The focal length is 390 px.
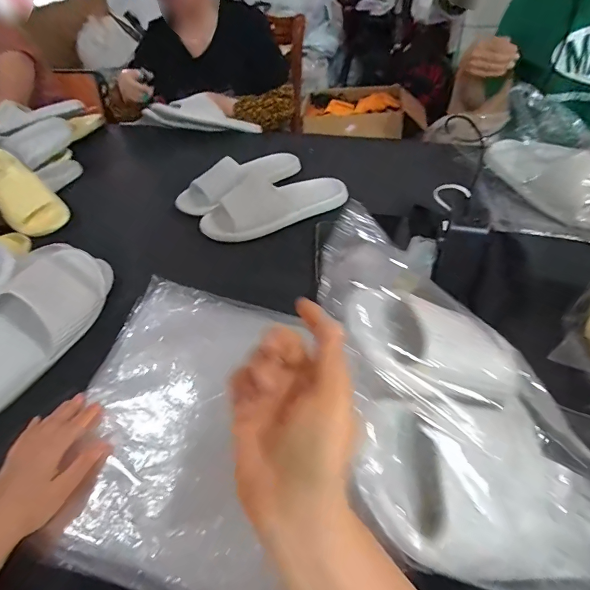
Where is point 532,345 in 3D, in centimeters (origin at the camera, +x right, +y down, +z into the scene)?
(29.3, 6.2, 47.7)

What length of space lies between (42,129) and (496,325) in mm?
1115

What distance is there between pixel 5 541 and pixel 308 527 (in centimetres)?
35.0

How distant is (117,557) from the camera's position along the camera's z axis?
0.36 metres

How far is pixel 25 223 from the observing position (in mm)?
799

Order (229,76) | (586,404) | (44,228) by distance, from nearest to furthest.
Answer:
1. (586,404)
2. (44,228)
3. (229,76)

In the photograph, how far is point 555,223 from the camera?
2.165 feet

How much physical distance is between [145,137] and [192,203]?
0.33 m

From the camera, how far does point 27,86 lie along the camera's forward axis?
1.47 meters

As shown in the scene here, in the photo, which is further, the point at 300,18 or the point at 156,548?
the point at 300,18

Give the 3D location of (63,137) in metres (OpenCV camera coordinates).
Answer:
(-0.583, -0.397, 0.972)

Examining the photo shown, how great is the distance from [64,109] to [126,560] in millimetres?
1069

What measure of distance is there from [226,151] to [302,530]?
3.542 feet

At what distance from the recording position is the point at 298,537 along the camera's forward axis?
0.19m

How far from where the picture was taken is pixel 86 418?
464mm

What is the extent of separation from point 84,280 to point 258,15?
3.794 ft

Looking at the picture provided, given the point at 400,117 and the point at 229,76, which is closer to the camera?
the point at 229,76

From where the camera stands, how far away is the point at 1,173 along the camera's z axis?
2.659 ft

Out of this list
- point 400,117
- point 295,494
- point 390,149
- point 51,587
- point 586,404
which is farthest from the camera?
point 400,117

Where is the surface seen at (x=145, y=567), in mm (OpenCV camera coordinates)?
(-134, 245, 347)

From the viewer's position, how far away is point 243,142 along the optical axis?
111.5 centimetres

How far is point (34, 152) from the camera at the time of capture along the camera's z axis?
3.094 ft

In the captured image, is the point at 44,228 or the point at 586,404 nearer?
the point at 586,404
